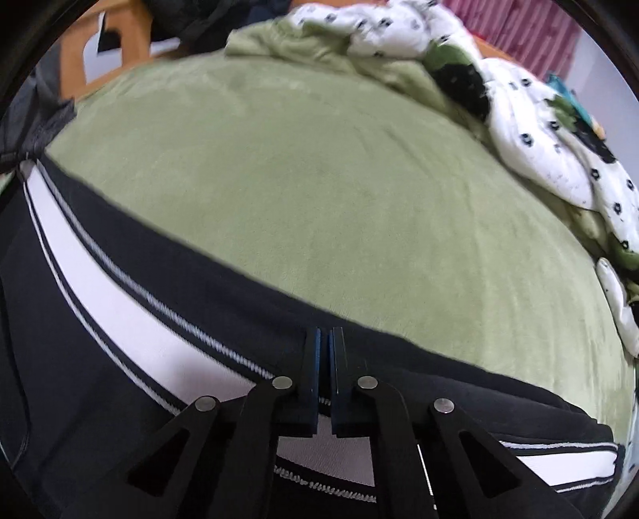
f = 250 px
Prompt: The surface at (487, 186) further away than the surface at (452, 349)?
Response: Yep

Prompt: what depth is the surface at (497, 335) at
Response: Maybe 15.0cm.

Prompt: Find the distance between the surface at (153, 274) and the surface at (160, 356).
Response: 5.3cm or so.

